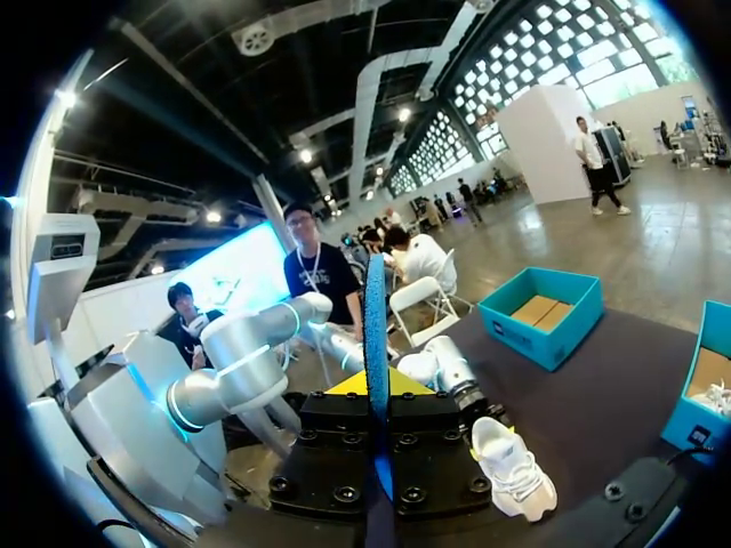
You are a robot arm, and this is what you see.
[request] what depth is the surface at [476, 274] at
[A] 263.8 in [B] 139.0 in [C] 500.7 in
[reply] B
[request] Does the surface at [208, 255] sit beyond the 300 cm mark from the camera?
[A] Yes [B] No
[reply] B
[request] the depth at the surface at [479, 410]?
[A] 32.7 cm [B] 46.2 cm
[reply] B
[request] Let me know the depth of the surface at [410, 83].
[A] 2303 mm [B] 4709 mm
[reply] B
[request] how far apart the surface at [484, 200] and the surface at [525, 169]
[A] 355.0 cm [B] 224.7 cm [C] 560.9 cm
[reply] B
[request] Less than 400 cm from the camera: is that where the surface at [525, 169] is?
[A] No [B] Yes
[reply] A
